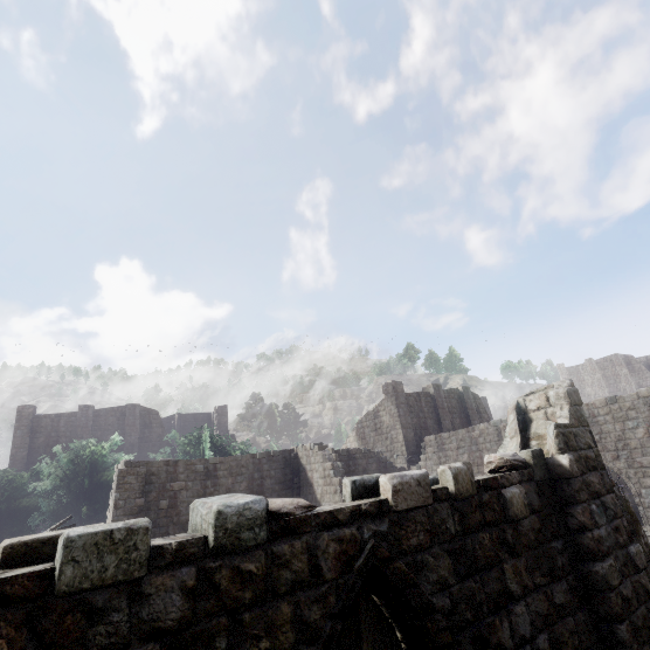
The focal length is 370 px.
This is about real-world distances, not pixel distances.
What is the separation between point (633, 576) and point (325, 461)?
56.4 ft

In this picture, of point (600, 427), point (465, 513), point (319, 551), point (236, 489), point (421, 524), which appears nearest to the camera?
point (319, 551)

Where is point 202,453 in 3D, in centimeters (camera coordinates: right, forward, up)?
(-1091, 3383, -1157)

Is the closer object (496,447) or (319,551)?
(319,551)

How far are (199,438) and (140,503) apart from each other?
16.2 meters

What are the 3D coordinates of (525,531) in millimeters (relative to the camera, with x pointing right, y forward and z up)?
(2755, 5102, -2843)

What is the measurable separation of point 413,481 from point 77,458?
3384 cm

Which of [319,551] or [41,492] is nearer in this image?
[319,551]

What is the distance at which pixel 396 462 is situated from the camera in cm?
2975

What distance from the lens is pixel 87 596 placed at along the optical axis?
99.6 inches

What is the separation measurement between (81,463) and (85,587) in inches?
1342

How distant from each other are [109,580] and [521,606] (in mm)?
4701

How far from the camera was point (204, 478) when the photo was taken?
70.3ft

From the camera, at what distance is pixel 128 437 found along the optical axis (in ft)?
129

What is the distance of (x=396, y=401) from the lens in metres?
31.0

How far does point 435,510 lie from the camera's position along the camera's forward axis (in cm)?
436

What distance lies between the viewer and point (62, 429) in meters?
37.6

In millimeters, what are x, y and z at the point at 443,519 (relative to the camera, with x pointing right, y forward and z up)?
(1397, 4379, -2294)

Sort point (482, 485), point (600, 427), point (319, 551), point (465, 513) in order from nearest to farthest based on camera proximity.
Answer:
point (319, 551), point (465, 513), point (482, 485), point (600, 427)

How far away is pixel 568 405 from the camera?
6.50 meters

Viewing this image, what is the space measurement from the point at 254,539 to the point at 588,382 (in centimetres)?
8525

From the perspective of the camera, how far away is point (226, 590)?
9.72 feet

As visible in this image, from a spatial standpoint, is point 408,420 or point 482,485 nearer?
point 482,485
